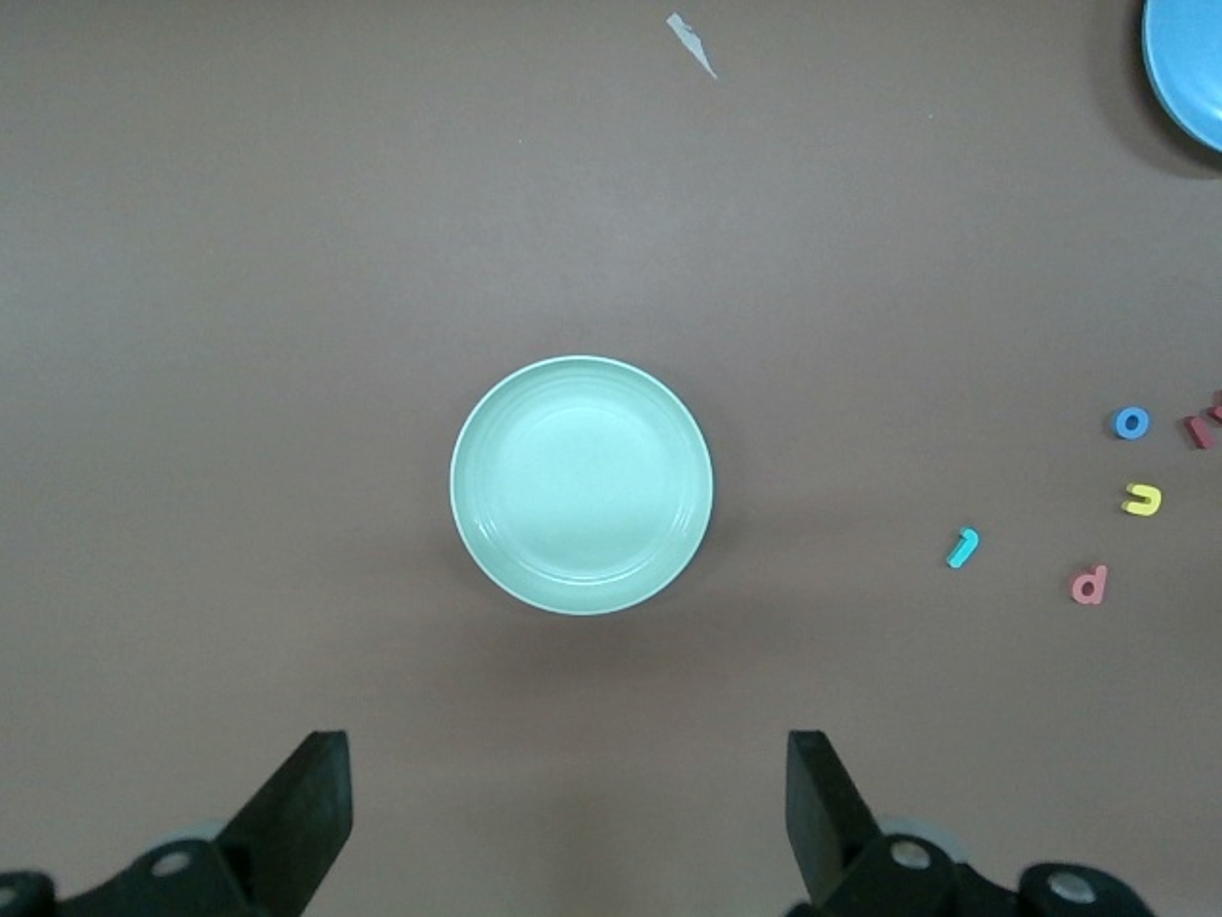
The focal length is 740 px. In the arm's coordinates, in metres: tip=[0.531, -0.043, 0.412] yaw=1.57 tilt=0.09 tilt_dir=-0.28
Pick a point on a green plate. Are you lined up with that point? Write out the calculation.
Green plate: at (583, 469)
Going straight down, the gripper lands at: (616, 454)
Offset right in the image ≈ -0.026 m
Offset up in the image ≈ -0.011 m
Image right, in the arm's axes = (cos(yaw), sin(yaw)) = (cos(1.57), sin(1.57)) = (0.001, 1.000)
Image up, in the arm's axes = (-sin(yaw), cos(yaw)) = (-1.000, 0.001)
Move = offset right * image right + offset up * image up = -0.026 * (0.001, 1.000) + (-0.011) * (-1.000, 0.001) = (0.011, -0.026) m
Target = tip + move = (0.531, -0.043) + (0.011, -0.026) = (0.542, -0.069) m
Length of the move = sqrt(0.011^2 + (-0.026)^2) = 0.028 m
Lined up (within 0.02 m)? 0.028 >= 0.02, so no
